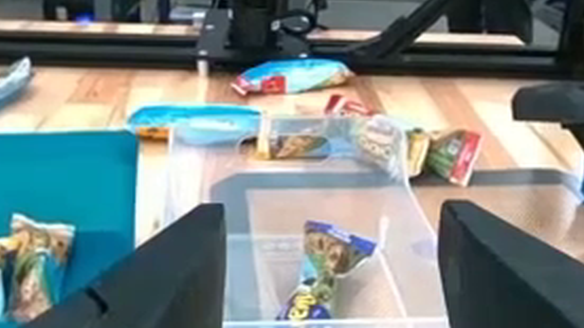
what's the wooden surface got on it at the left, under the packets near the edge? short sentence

A teal tray or mat is on the wooden surface, under the packets at the left.

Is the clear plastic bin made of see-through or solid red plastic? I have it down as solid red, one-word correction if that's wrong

See-through

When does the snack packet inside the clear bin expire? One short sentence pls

I can't tell its expiry date from the photo.

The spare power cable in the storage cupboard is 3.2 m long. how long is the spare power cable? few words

3.2 m long

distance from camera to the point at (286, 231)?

46.4 centimetres

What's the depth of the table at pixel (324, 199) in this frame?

50.4 centimetres

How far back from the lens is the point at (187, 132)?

56.7 centimetres

